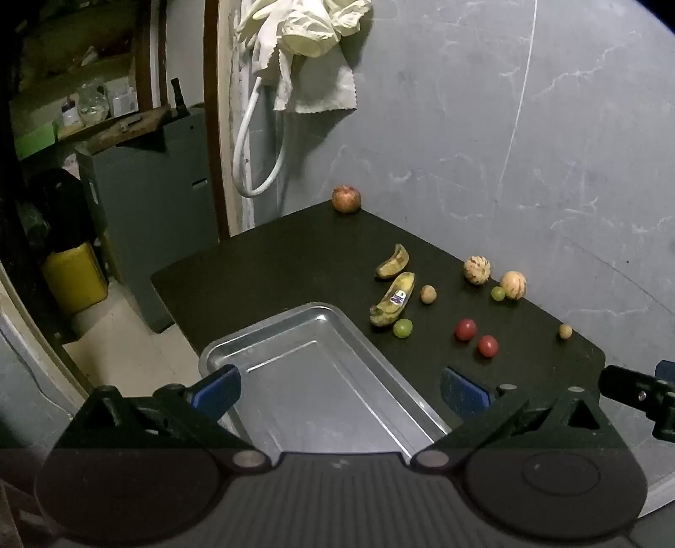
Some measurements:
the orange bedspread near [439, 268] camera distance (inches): orange bedspread not found
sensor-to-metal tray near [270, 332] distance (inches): 16
